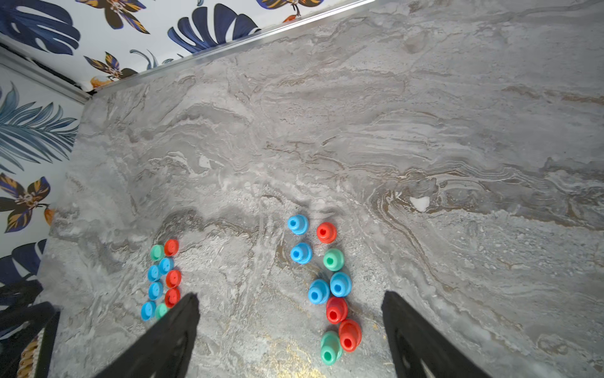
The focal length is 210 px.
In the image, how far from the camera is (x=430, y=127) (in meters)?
0.28

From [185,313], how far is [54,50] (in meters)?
0.75

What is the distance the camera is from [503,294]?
219 mm

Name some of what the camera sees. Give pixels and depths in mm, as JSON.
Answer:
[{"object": "stamps", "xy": [318, 290], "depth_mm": 246}]

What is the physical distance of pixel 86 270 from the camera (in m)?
0.43

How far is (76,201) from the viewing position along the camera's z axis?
19.54 inches

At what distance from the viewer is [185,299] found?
0.09 m

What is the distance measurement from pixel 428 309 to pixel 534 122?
9.33 inches

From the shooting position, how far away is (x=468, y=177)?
0.834 ft

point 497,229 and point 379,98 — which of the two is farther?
point 379,98

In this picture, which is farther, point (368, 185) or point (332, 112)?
point (332, 112)

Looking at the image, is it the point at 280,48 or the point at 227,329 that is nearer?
the point at 227,329

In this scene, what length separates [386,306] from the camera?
9.5cm

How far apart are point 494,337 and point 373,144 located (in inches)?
9.18

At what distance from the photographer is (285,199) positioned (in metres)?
0.33

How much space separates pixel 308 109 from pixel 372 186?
15.8cm

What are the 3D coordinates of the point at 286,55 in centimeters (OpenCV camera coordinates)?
(-1.2, -22.6, 39.8)

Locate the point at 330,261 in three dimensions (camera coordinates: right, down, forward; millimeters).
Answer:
(45, 86, 256)
